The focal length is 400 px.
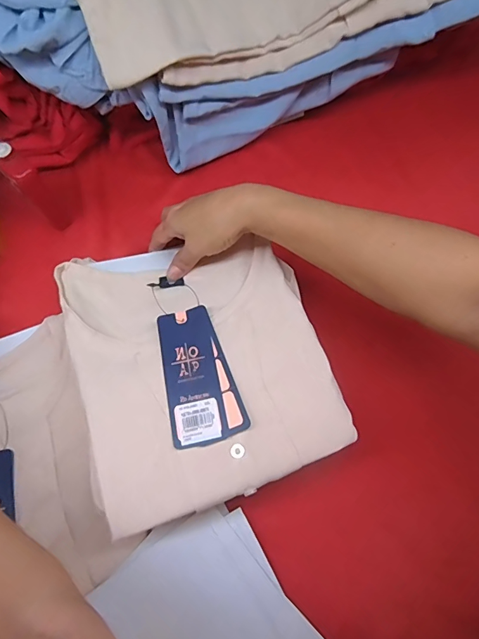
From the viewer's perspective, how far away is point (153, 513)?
30.2cm

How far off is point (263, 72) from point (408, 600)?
0.537 m

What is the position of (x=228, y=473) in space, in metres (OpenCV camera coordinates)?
(-0.009, 0.119, 0.312)

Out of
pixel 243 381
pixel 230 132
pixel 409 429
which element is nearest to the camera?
pixel 243 381

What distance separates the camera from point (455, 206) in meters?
0.545

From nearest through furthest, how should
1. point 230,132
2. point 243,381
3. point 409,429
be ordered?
point 243,381
point 409,429
point 230,132

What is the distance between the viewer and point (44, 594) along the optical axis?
0.223 meters

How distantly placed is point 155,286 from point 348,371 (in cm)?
22.1

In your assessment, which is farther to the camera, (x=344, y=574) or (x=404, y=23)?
(x=404, y=23)

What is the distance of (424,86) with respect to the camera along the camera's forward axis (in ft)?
1.801

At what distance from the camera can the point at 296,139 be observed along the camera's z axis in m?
0.522

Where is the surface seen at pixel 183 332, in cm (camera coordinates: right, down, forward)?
(-5.0, 1.2, 36.0)

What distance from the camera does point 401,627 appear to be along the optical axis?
1.146 ft

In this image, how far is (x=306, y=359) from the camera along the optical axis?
35.0 centimetres

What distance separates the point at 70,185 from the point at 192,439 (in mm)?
365

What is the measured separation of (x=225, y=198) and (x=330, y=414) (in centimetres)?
20.2

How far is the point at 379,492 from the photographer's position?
400 millimetres

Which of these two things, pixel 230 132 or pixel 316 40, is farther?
pixel 230 132

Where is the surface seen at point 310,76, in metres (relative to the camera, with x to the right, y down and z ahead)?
(0.078, -0.267, 0.444)

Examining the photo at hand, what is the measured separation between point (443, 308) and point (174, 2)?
0.363 metres

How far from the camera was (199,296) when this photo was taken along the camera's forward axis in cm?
38.9

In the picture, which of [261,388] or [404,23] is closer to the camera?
[261,388]

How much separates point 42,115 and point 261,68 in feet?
0.837
